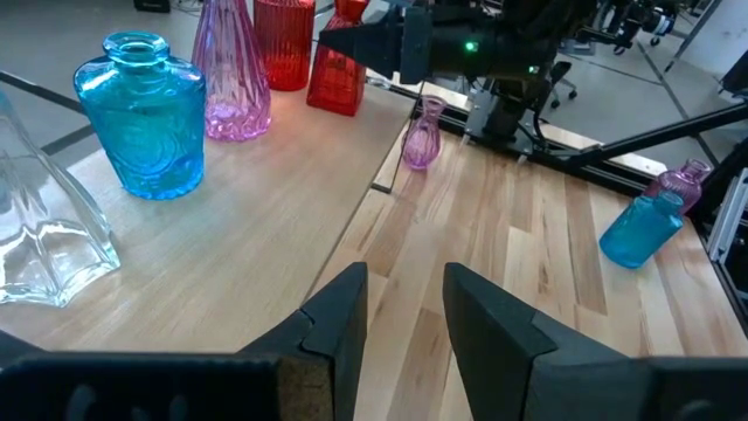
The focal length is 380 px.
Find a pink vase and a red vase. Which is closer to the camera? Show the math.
Pink vase: pixel (422, 147), depth ≈ 58.2 cm
Red vase: pixel (292, 42), depth ≈ 37.4 cm
Depths: 37.4 < 58.2
Closer: red vase
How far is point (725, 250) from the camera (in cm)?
58.7
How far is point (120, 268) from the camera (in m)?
0.217
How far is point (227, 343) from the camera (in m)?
0.199
